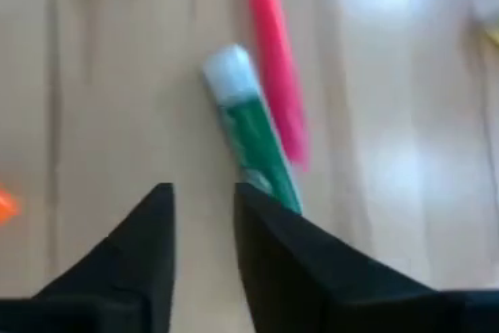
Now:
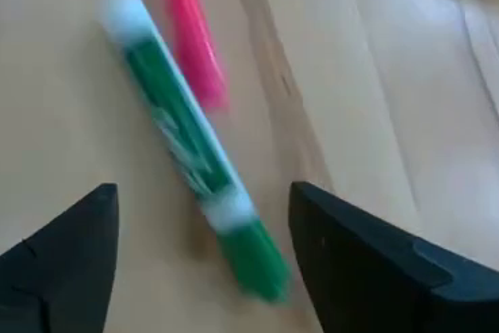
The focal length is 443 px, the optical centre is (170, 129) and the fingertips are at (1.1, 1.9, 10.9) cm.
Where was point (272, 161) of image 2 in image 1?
[329, 213]
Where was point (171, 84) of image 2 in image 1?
[272, 150]
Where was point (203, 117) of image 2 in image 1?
[294, 184]
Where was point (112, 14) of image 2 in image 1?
[223, 70]
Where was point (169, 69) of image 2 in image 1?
[271, 133]
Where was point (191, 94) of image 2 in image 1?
[286, 159]
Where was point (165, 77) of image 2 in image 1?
[268, 142]
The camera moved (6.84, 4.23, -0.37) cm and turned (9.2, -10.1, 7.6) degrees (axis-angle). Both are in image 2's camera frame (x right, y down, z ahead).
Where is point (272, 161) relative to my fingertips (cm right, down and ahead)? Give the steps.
Same point in image 1: (329, 213)
Lens distortion: small
Without the rotation = (329, 213) rotated by (-9.2, 10.1, -7.6) degrees = (450, 270)
Shift in x = 450 − 272 = 178 px
Pixels from centre = 450 − 170 = 280 px
Depth = (focal length × move right − pixels from centre × move ahead) / shift = (443 × 6.84 − 280 × (-0.37)) / 178 = (3030.12 − (-103.6)) / 178 = 3133.72 / 178 = 17.6 cm
Right of the camera = (x − centre x) × depth / focal length = (272 − 170) × 17.6 / 443 = 4.1 cm
Down from the camera = (y − centre y) × depth / focal length = (161 − 129) × 17.6 / 443 = 1.3 cm
Offset = (right, down, depth) − fingertips = (4.1, 1.3, 17.6) − (1.1, 1.9, 10.9) = (3.0, -0.6, 6.7) cm
Between the fingers? no
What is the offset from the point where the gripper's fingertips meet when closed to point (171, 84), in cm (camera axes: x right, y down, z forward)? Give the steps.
Same point in image 1: (272, 150)
Lens distortion: small
Without the rotation = (272, 150) rotated by (-9.2, 10.1, -7.6) degrees = (368, 206)
Shift in x = 368 − 171 = 197 px
Pixels from centre = 368 − 170 = 198 px
Depth = (focal length × move right − pixels from centre × move ahead) / shift = (443 × 6.84 − 198 × (-0.37)) / 197 = (3030.12 − (-73.26)) / 197 = 3103.38 / 197 = 15.8 cm
Right of the camera = (x − centre x) × depth / focal length = (171 − 170) × 15.8 / 443 = 0.0 cm
Down from the camera = (y − centre y) × depth / focal length = (84 − 129) × 15.8 / 443 = -1.6 cm
Offset = (right, down, depth) − fingertips = (0.0, -1.6, 15.8) − (1.1, 1.9, 10.9) = (-1.1, -3.5, 4.9) cm
Between the fingers? no
